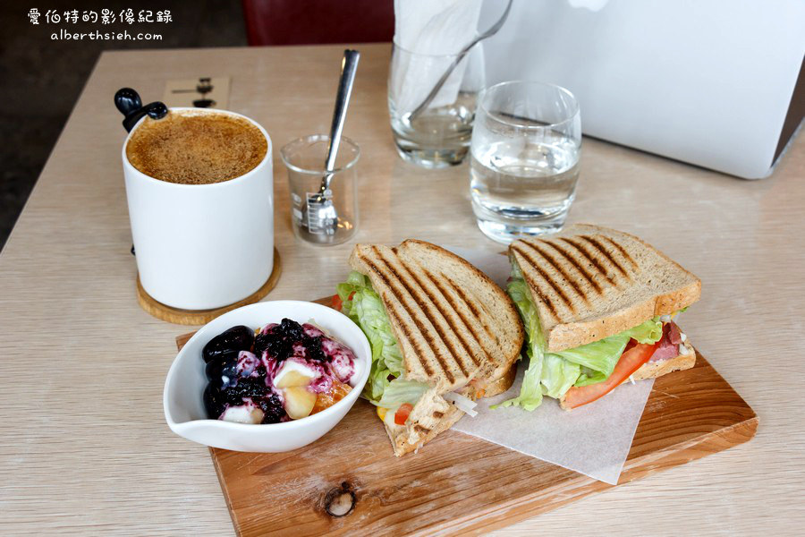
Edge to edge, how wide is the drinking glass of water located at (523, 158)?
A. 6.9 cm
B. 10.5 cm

A

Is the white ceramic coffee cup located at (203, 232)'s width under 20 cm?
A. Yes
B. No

A

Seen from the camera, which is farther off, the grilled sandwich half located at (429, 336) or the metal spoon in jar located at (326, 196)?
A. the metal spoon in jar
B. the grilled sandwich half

A

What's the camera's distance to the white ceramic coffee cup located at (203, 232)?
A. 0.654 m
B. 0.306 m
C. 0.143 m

A

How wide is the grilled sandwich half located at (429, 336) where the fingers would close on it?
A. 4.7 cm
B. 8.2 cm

B

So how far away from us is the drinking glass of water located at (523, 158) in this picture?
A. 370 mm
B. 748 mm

B

